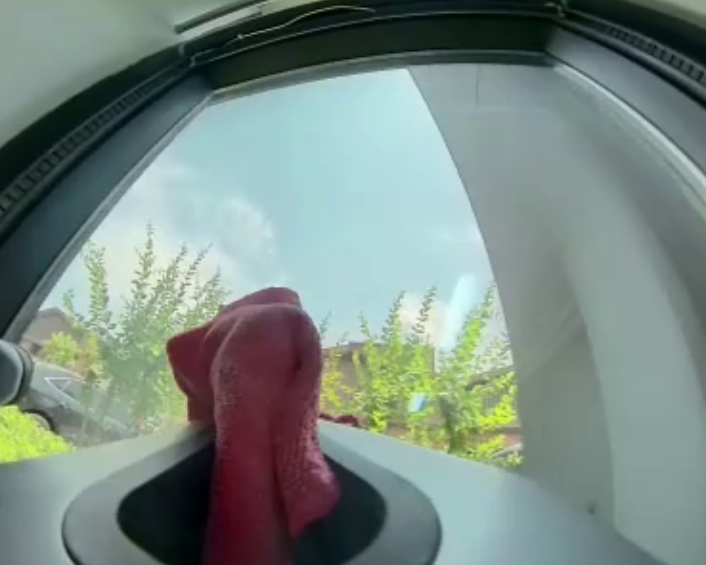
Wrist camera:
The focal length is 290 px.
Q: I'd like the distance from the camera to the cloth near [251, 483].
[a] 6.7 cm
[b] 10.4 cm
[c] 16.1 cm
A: [a]
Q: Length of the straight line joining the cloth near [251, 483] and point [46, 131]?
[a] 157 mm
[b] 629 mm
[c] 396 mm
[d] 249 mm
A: [c]
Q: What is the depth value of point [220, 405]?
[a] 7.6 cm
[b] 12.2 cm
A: [a]
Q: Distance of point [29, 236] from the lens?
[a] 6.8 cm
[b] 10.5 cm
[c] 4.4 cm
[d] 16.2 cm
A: [d]
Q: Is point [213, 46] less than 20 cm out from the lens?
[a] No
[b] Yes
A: [a]
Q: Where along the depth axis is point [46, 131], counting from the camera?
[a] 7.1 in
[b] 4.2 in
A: [a]
